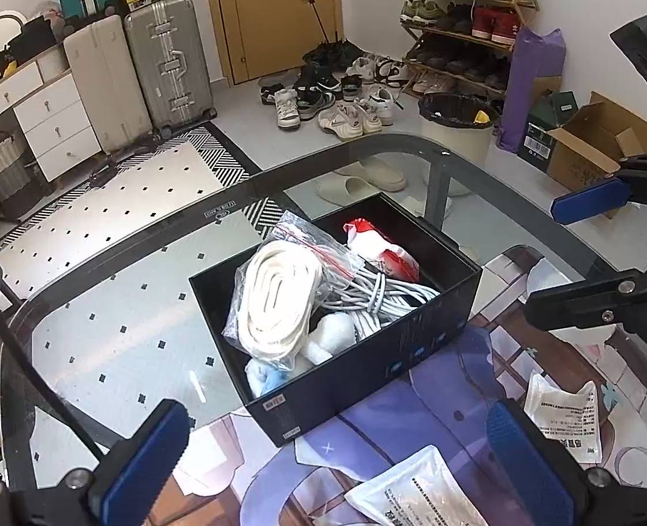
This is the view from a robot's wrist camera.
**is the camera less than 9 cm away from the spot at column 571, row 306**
No.

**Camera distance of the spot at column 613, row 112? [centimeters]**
98.0 cm.

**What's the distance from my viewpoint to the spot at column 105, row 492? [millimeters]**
56 mm.

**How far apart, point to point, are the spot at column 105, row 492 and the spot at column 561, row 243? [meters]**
0.447 m.

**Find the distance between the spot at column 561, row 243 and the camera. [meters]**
0.349 m.

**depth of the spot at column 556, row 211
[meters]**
0.195 m.

